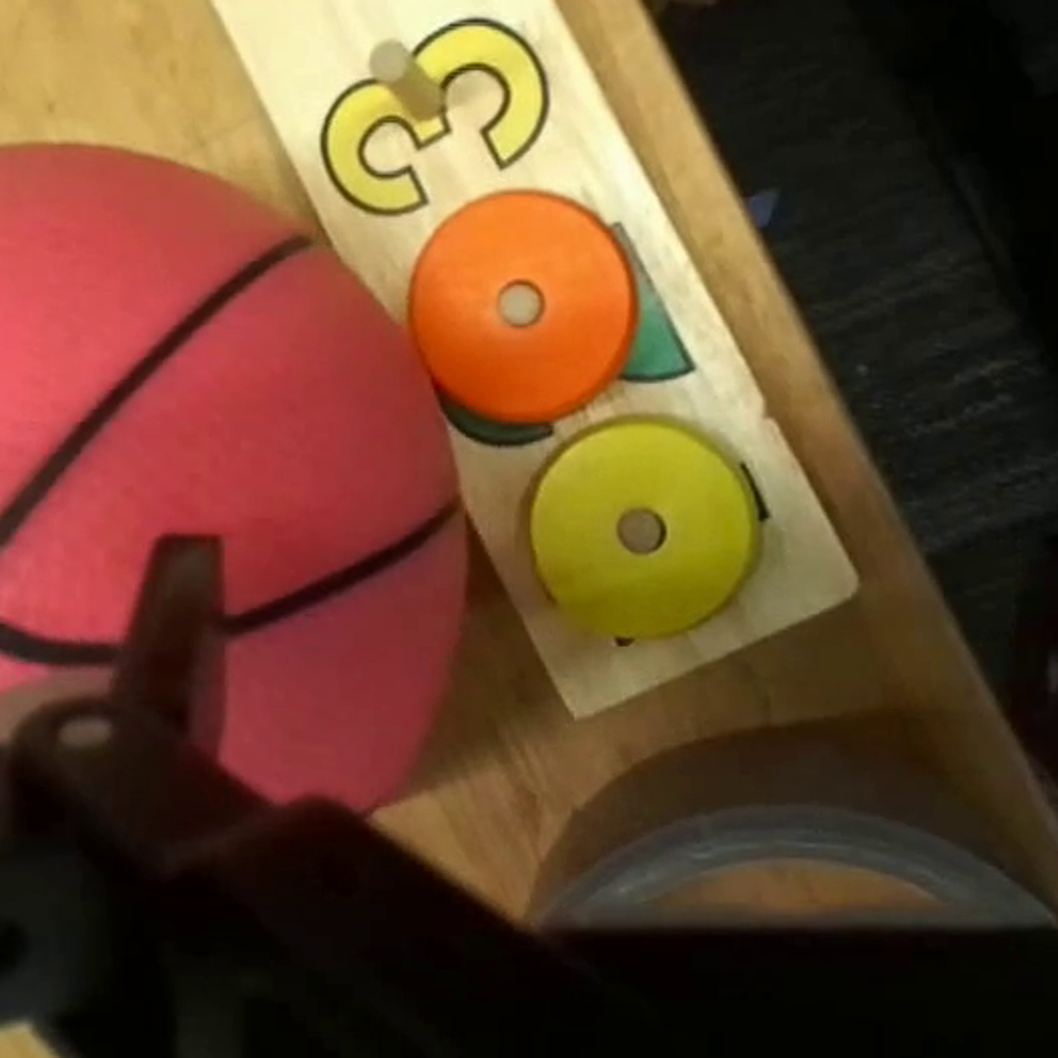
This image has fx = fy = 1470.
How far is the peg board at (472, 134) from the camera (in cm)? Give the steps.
True size ≈ 5.3 cm
Endpoints: (318, 212), (592, 74)
Apparent size = √((592 - 318)² + (212 - 74)²) = 307 px
Distance from the camera = focal length × true size / apparent size = 1470 × 5.3 / 307 = 25.4 cm
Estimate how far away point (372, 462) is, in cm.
19.5
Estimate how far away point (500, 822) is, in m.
0.268
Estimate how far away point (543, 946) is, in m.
0.086
